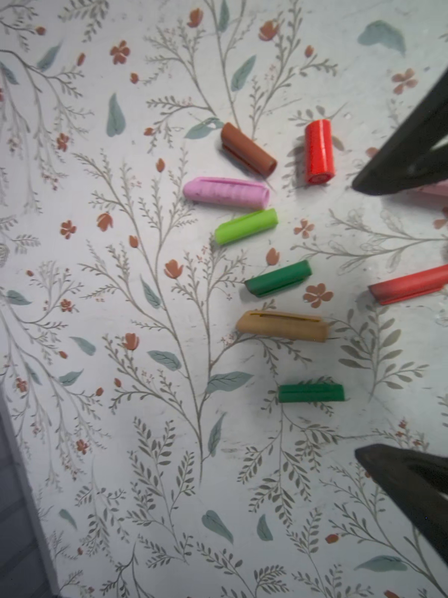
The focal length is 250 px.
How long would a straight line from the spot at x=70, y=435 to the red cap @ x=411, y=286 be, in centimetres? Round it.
The spot at x=70, y=435 and the red cap @ x=411, y=286 sit about 31 cm from each other.
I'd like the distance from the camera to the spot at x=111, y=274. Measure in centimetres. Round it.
The depth of the spot at x=111, y=274 is 23 cm.
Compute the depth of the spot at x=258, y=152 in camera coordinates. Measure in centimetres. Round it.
The distance between the lens and the spot at x=258, y=152 is 17 cm.
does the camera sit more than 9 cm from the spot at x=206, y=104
yes
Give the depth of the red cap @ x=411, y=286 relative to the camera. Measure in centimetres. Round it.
The distance between the lens and the red cap @ x=411, y=286 is 15 cm.
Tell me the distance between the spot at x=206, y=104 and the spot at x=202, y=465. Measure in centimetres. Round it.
Taking depth into account, the spot at x=206, y=104 and the spot at x=202, y=465 are 28 cm apart.
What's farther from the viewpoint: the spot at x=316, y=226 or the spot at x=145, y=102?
In this photo, of the spot at x=316, y=226 and the spot at x=145, y=102, the more distant one is the spot at x=145, y=102.
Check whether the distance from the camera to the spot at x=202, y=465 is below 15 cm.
no
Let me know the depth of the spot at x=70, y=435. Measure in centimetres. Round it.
The distance from the camera to the spot at x=70, y=435 is 25 cm.
